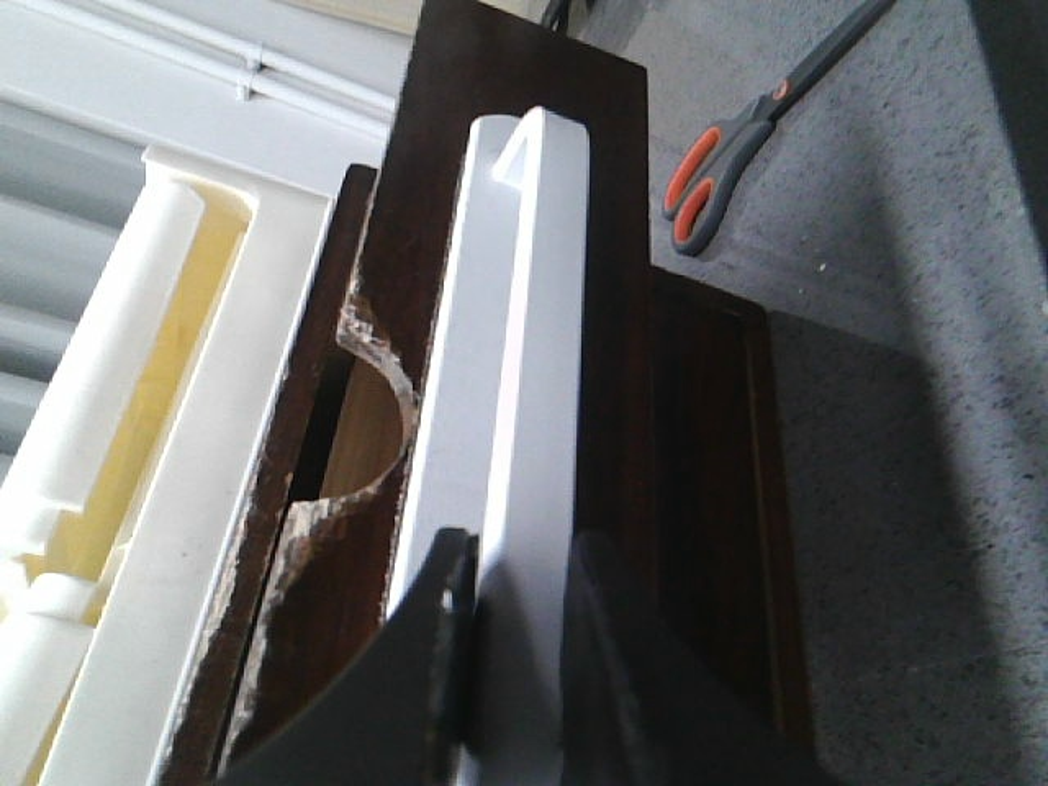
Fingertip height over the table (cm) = 16.9
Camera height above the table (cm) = 21.0
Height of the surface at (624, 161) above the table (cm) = 13.9
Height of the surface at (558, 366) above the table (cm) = 17.2
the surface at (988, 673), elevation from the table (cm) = 0.0
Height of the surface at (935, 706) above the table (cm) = 0.0
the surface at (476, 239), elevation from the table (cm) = 18.1
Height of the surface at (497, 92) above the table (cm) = 17.5
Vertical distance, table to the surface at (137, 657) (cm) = 22.4
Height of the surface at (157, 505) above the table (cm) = 23.3
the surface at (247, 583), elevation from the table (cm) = 20.1
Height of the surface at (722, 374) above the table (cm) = 2.9
